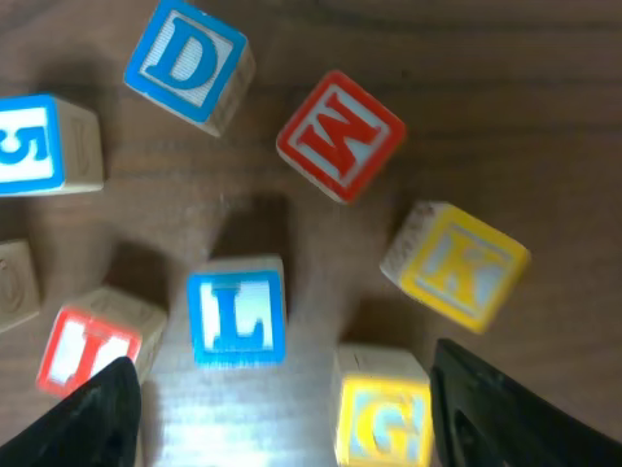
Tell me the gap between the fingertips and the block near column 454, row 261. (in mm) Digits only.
71
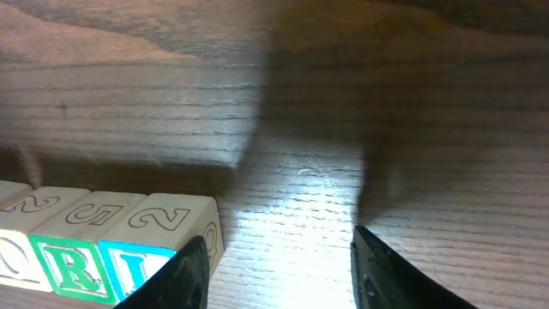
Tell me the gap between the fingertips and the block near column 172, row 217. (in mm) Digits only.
38
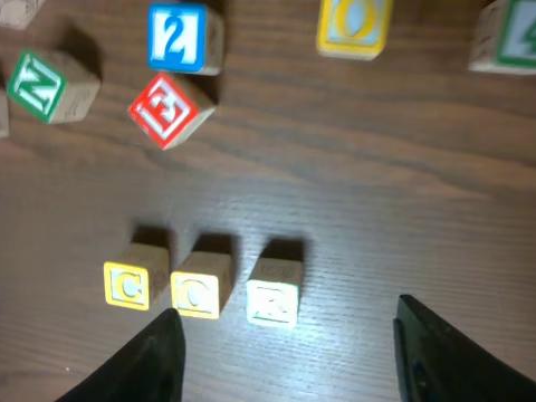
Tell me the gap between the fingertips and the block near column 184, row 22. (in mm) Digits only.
152
